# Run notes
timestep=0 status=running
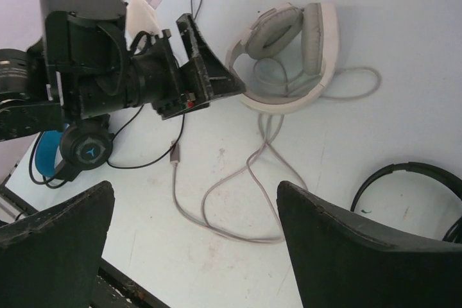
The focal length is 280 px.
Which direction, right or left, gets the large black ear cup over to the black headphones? right
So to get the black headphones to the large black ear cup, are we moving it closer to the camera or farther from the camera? farther
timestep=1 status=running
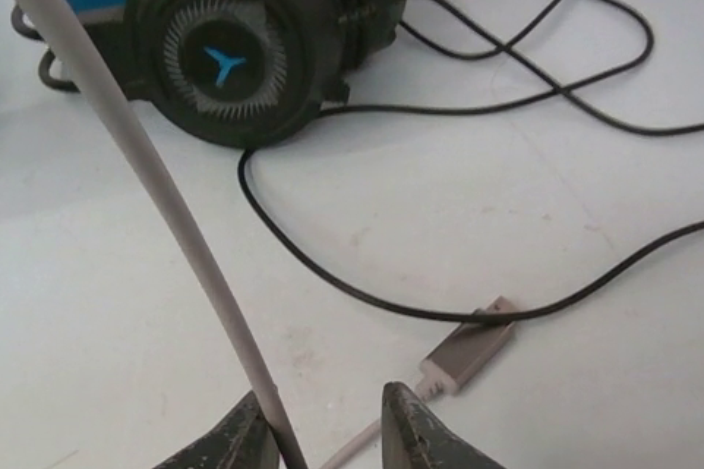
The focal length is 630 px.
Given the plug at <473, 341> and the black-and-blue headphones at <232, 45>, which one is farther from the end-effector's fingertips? the black-and-blue headphones
